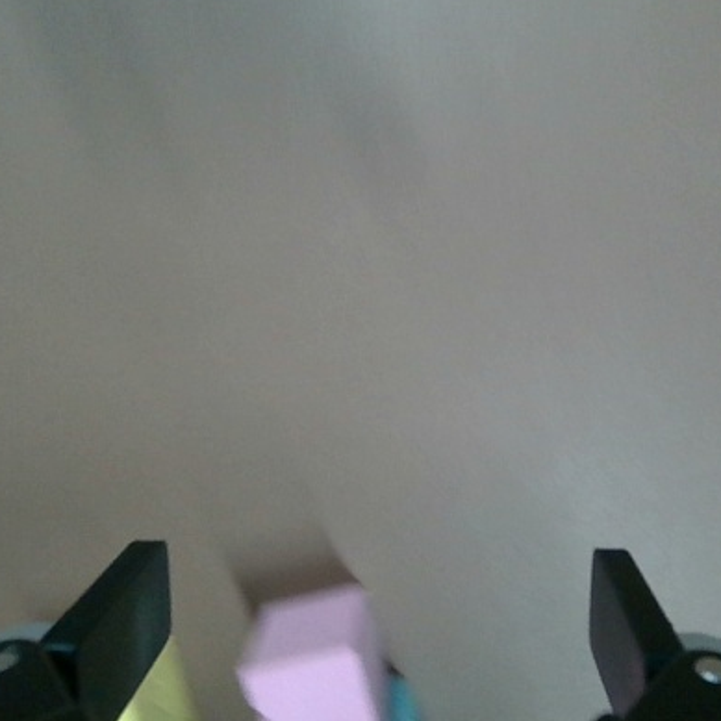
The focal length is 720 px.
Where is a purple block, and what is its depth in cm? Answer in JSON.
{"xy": [312, 668], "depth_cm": 35.5}
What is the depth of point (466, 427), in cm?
40.4
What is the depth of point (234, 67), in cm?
38.2
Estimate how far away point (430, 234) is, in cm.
39.1
